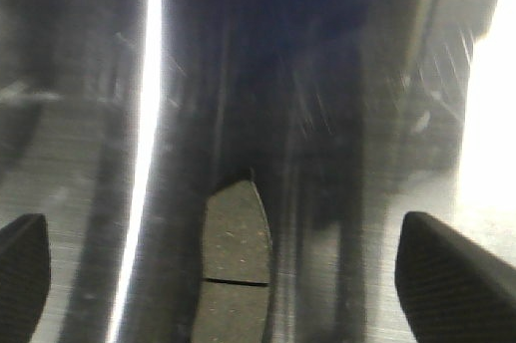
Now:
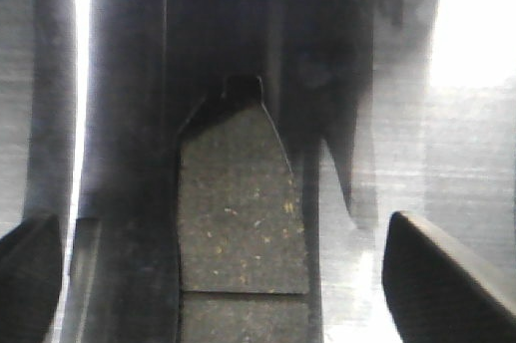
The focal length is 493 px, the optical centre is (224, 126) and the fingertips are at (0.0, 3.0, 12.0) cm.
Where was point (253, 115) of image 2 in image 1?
[243, 184]
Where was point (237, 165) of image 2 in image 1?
[234, 209]
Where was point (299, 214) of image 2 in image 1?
[266, 238]
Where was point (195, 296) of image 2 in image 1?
[208, 281]
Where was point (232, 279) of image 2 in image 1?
[228, 272]
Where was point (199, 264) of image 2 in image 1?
[211, 263]
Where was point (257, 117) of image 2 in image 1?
[246, 185]
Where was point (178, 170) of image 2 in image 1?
[204, 211]
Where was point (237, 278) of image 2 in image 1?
[231, 272]
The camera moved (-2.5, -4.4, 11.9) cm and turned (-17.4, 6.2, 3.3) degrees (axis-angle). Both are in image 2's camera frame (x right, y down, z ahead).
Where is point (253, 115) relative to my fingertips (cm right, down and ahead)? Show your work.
In image 1: (243, 184)
Lens distortion: small
With the camera's turn undone = (243, 184) rotated by (17.4, -6.2, -3.3) degrees = (188, 33)
Parallax in y = 33 - 115 = -82 px
Pixels from centre = 33 - 126 = -93 px
Depth = (focal length * move down - pixels from centre * move ahead) / parallax = (493 * (-4.4) - (-93) * 11.9) / (-82) = (-2169.2 - (-1106.7)) / (-82) = -1062.5 / (-82) = 13.0 cm
Right of the camera = (x - centre x) * depth / focal length = (253 - 224) * 13.0 / 493 = 0.8 cm
Down from the camera = (y - centre y) * depth / focal length = (115 - 126) * 13.0 / 493 = -0.3 cm
Offset = (right, down, depth) - fingertips = (0.8, -0.3, 13.0) - (0.0, 3.0, 12.0) = (0.8, -3.3, 1.0) cm
Between the fingers? no
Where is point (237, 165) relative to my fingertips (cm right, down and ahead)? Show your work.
In image 1: (234, 209)
Lens distortion: small
With the camera's turn undone = (234, 209) rotated by (17.4, -6.2, -3.3) degrees = (181, 59)
Parallax in y = 59 - 165 = -106 px
Pixels from centre = 59 - 126 = -67 px
Depth = (focal length * move down - pixels from centre * move ahead) / parallax = (493 * (-4.4) - (-67) * 11.9) / (-106) = (-2169.2 - (-797.3)) / (-106) = -1371.9 / (-106) = 12.9 cm
Right of the camera = (x - centre x) * depth / focal length = (237 - 224) * 12.9 / 493 = 0.3 cm
Down from the camera = (y - centre y) * depth / focal length = (165 - 126) * 12.9 / 493 = 1.0 cm
Offset = (right, down, depth) - fingertips = (0.3, 1.0, 12.9) - (0.0, 3.0, 12.0) = (0.3, -2.0, 0.9) cm
Between the fingers? no
